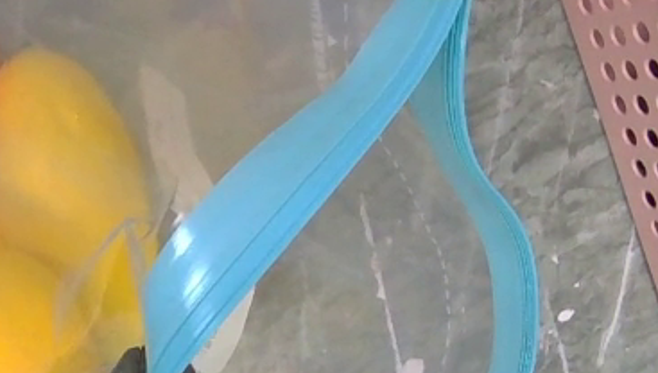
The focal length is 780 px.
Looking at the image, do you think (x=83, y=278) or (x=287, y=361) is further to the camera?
(x=287, y=361)

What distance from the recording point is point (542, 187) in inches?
14.98

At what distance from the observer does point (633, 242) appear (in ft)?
1.30

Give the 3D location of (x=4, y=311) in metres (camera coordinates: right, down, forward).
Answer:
(-0.103, 0.039, 0.231)

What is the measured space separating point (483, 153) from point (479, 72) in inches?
1.41

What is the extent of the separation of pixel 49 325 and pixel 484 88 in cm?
22.2

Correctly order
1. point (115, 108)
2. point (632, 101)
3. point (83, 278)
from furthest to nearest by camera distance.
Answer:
point (632, 101) → point (115, 108) → point (83, 278)

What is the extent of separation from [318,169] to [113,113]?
20.0 cm

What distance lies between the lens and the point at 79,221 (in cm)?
27.0

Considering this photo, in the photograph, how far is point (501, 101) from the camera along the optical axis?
0.37 m

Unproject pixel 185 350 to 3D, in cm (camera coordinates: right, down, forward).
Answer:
(-2.1, 2.4, 10.9)

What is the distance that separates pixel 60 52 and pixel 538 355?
263mm

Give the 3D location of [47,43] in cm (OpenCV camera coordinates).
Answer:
(-11.6, -5.9, 31.2)

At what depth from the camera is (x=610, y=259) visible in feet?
1.29

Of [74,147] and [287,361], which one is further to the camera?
[287,361]

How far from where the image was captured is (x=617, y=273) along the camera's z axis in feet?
1.30

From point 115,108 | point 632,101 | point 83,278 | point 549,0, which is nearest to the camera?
point 83,278

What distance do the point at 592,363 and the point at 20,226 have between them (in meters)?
0.28

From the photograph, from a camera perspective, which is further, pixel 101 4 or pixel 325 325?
pixel 325 325

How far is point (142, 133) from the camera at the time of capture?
0.31m

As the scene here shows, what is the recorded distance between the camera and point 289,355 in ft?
1.17

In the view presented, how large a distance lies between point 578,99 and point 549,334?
110 millimetres

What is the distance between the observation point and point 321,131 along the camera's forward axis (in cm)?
12.9
